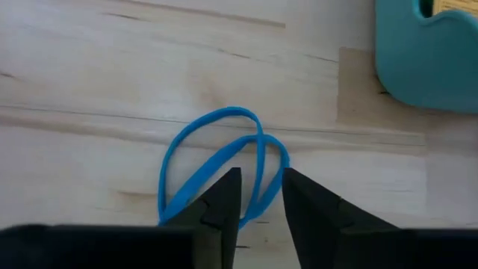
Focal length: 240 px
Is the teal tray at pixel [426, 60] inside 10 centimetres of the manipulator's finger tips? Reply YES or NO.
YES
